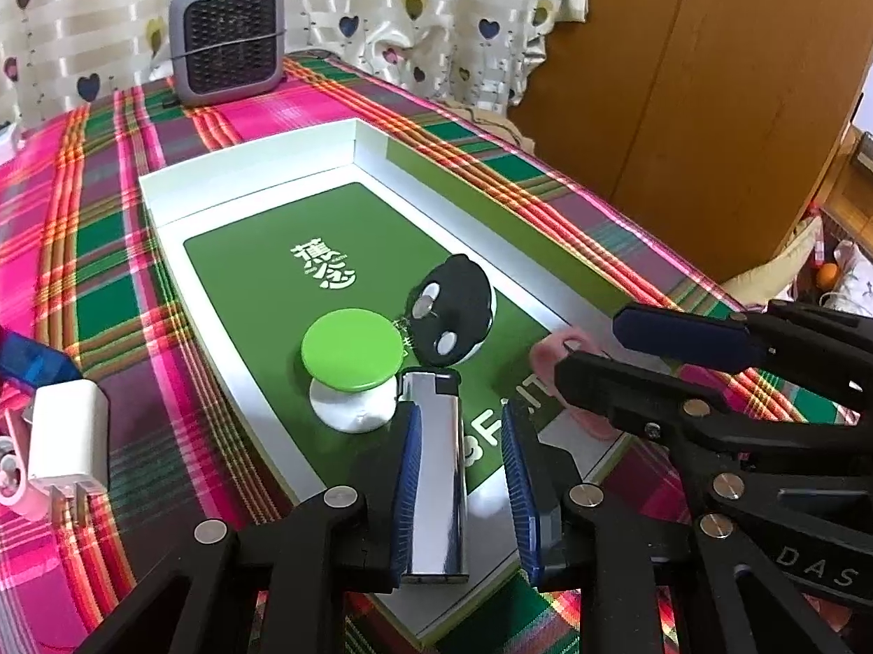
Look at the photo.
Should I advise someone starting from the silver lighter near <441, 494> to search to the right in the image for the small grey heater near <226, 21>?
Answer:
no
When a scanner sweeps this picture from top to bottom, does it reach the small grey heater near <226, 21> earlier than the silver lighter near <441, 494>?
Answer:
yes
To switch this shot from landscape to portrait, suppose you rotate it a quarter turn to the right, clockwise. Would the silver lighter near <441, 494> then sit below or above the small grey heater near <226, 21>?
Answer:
below
